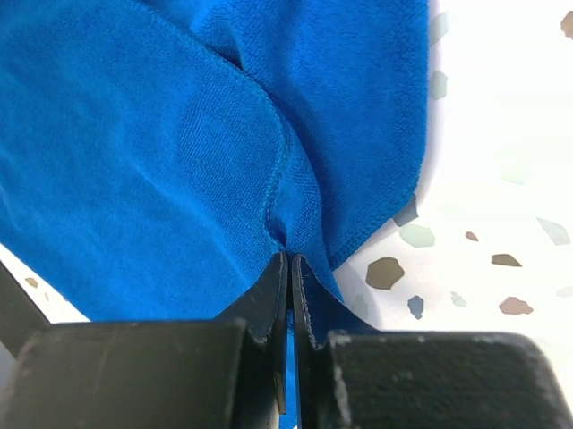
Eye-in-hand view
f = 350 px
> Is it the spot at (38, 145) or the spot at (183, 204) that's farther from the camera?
the spot at (38, 145)
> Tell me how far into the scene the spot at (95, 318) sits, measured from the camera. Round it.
26 cm
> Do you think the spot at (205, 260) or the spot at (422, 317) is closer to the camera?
the spot at (422, 317)
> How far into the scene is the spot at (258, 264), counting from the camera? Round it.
16 cm
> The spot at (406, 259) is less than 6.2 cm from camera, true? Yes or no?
no
